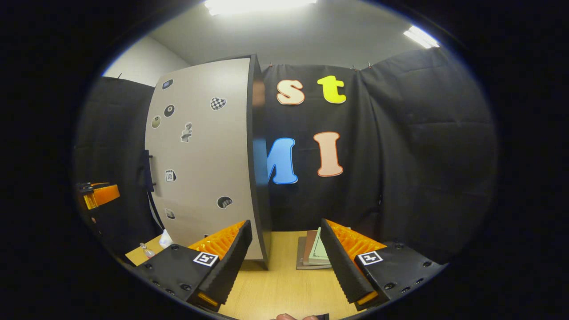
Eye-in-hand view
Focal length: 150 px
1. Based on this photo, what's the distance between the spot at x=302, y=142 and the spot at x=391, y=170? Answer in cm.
About 57.6cm, straight-line.
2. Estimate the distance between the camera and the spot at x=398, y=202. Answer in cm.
Looks like 58.0cm.
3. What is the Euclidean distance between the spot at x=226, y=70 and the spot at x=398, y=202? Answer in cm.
Roughly 102.9cm.
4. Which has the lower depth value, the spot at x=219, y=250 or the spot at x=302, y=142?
The spot at x=219, y=250 is nearer.
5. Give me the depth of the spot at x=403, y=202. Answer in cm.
The spot at x=403, y=202 sits about 55.6cm away.
